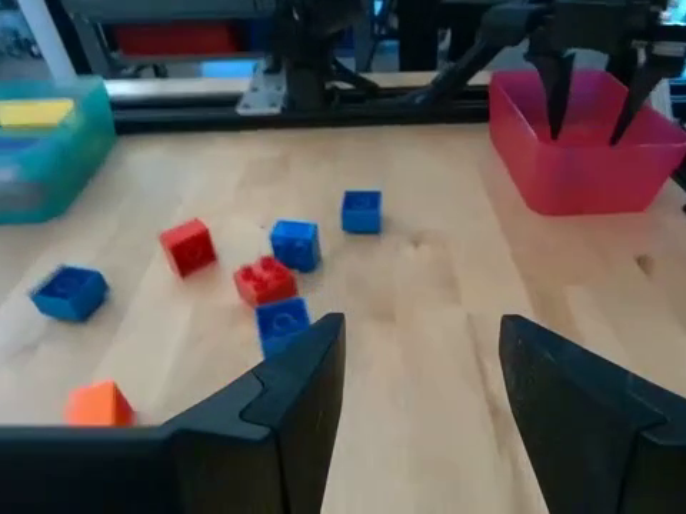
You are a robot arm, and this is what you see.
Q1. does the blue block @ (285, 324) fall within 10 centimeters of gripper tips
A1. No

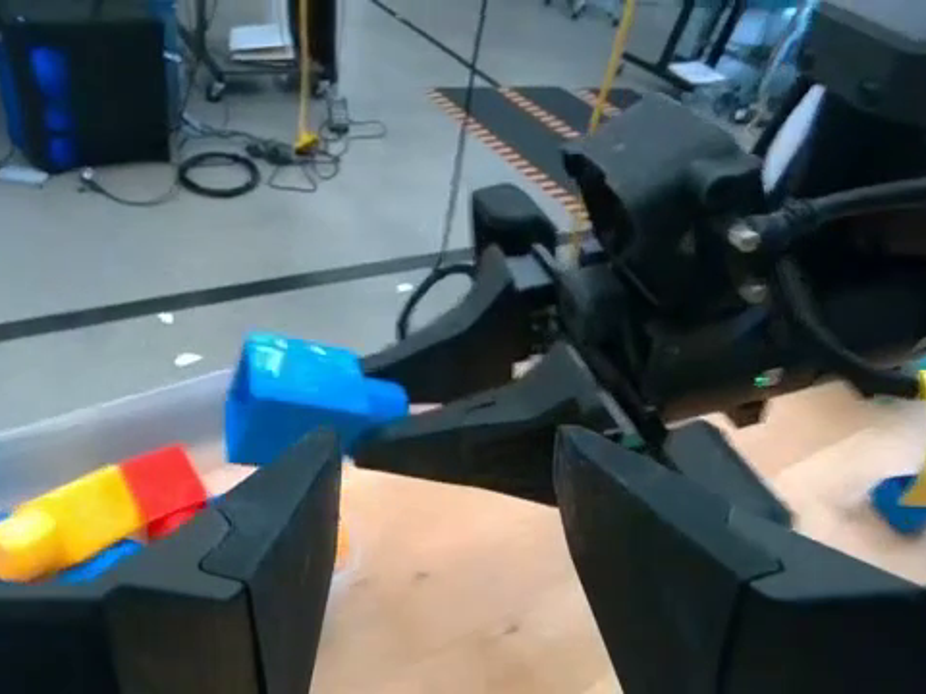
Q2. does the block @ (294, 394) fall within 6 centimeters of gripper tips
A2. No

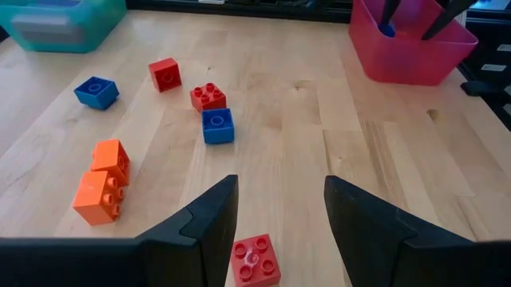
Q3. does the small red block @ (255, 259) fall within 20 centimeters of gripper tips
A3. Yes

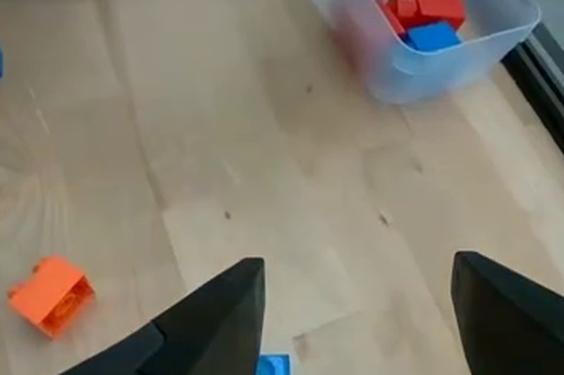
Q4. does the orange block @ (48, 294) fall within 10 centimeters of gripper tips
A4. No

